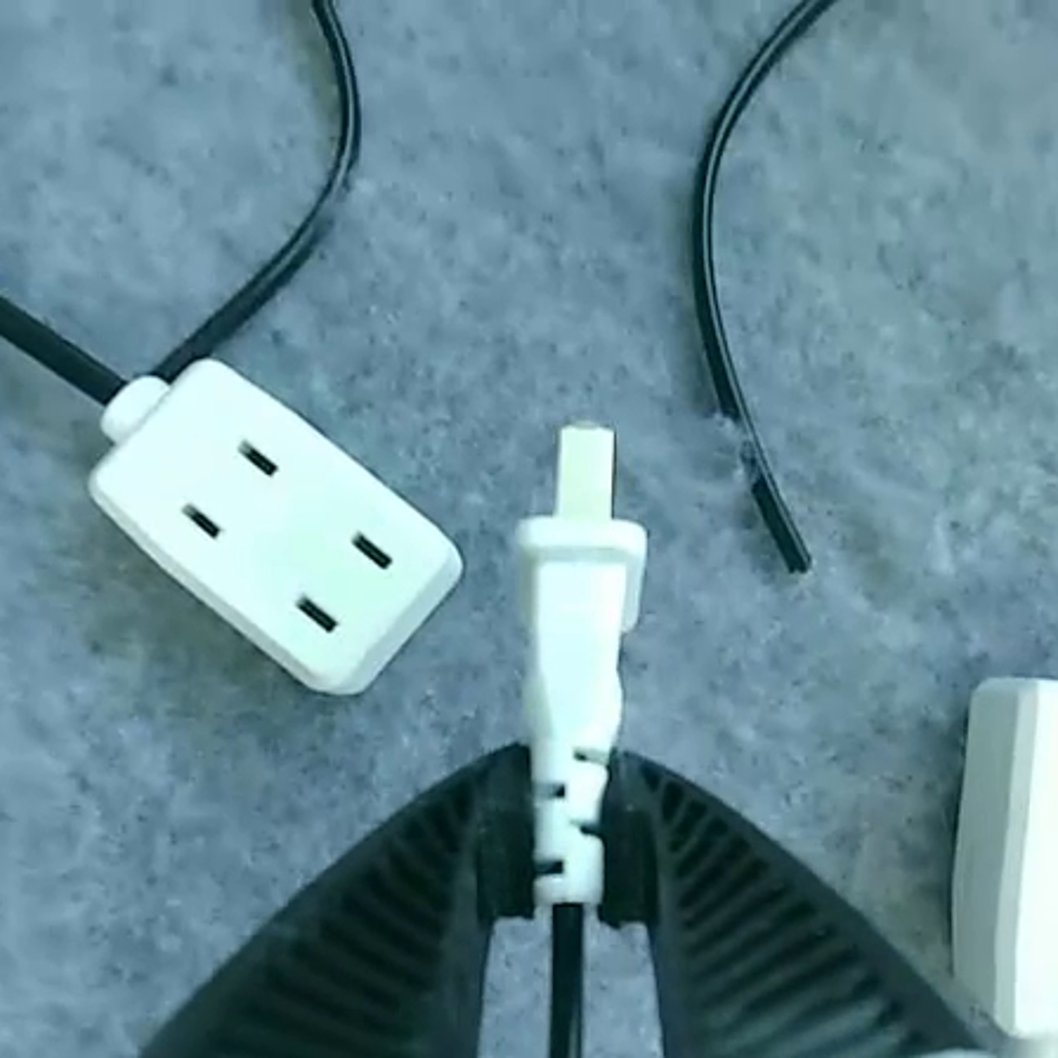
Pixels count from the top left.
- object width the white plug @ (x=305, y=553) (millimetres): 29
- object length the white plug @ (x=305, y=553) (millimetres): 58
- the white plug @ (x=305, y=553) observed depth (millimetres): 155
